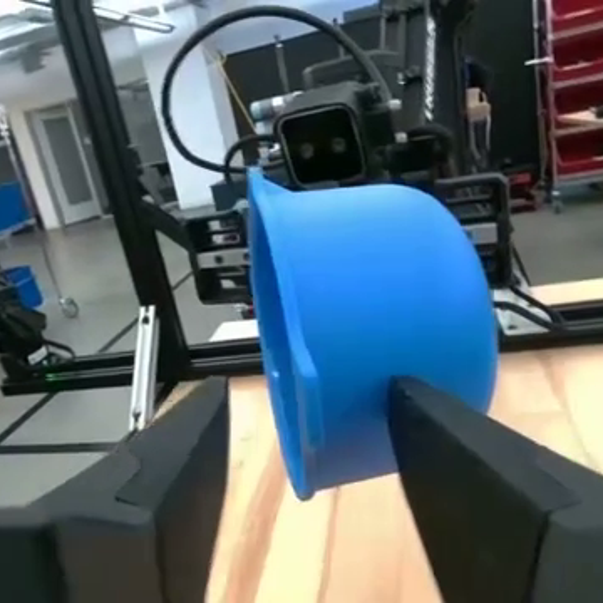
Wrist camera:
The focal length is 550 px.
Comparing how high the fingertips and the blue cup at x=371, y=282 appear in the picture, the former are lower.
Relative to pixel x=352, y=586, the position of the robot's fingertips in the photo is higher.
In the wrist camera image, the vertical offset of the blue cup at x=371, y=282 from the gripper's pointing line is 0.022 m up.
